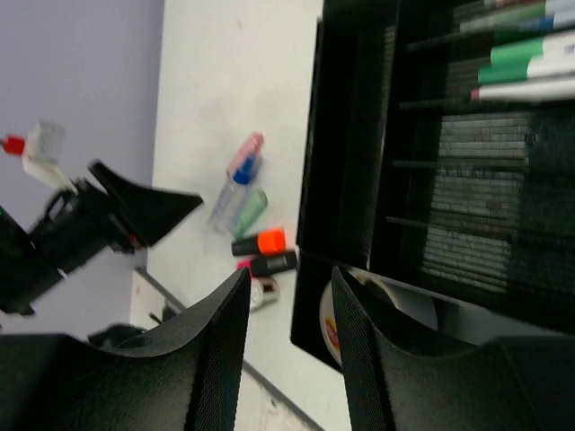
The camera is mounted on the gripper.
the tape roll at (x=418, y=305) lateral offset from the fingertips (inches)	3.7 to the right
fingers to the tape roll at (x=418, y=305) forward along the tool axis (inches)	1.5
